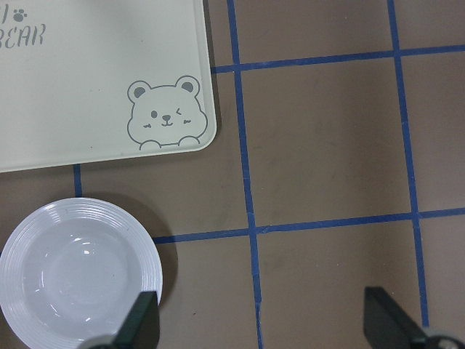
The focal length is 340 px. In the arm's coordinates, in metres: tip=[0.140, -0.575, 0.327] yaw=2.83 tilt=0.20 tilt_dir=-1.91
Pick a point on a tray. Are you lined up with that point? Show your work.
Tray: pixel (105, 80)
Spot straight below the gripper: (242, 236)
Gap right in the image ≈ -0.193 m
Gap up in the image ≈ 0.228 m
Image right, in the arm's axes = (cos(yaw), sin(yaw)) = (cos(2.83), sin(2.83)) = (-0.952, 0.307)
Image up, in the arm's axes = (-sin(yaw), cos(yaw)) = (-0.307, -0.952)
Move = gap right × image right + gap up × image up = -0.193 × (-0.952, 0.307) + 0.228 × (-0.307, -0.952) = (0.114, -0.276) m
Goal = tip + move = (0.140, -0.575) + (0.114, -0.276) = (0.254, -0.851) m
Length of the move = √(0.114² + (-0.276)²) = 0.299 m
Lined up (within 0.02 m)? 0.299 ≥ 0.02, so no
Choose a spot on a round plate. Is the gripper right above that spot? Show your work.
Round plate: pixel (78, 261)
Spot straight below the gripper: (242, 236)
Gap right in the image ≈ -0.234 m
Gap up in the image ≈ -0.031 m
Image right, in the arm's axes = (cos(yaw), sin(yaw)) = (cos(2.83), sin(2.83)) = (-0.952, 0.307)
Image up, in the arm's axes = (-sin(yaw), cos(yaw)) = (-0.307, -0.952)
Move = gap right × image right + gap up × image up = -0.234 × (-0.952, 0.307) + (-0.031) × (-0.307, -0.952) = (0.232, -0.042) m
Goal = tip + move = (0.140, -0.575) + (0.232, -0.042) = (0.372, -0.617) m
Length of the move = √(0.232² + (-0.042)²) = 0.236 m
Lined up (within 0.02 m)? 0.236 ≥ 0.02, so no
